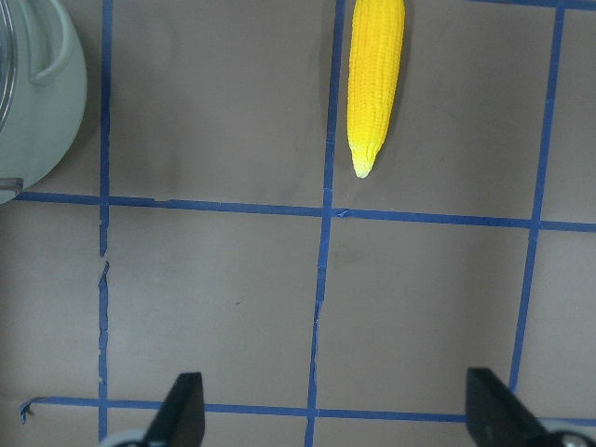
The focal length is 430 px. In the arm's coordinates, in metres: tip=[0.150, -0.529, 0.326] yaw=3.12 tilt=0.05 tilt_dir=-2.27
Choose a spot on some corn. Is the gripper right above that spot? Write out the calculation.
Corn: at (379, 19)
Spot straight below the gripper: (304, 257)
Offset right in the image ≈ 0.076 m
Offset up in the image ≈ 0.238 m
Image right, in the arm's axes = (cos(yaw), sin(yaw)) = (cos(3.12), sin(3.12)) = (-1.000, 0.022)
Image up, in the arm's axes = (-sin(yaw), cos(yaw)) = (-0.022, -1.000)
Move = offset right * image right + offset up * image up = 0.076 * (-1.000, 0.022) + 0.238 * (-0.022, -1.000) = (-0.081, -0.236) m
Target = tip + move = (0.150, -0.529) + (-0.081, -0.236) = (0.069, -0.765) m
Length of the move = sqrt((-0.081)^2 + (-0.236)^2) = 0.250 m
Lined up (within 0.02 m)? 0.250 >= 0.02, so no
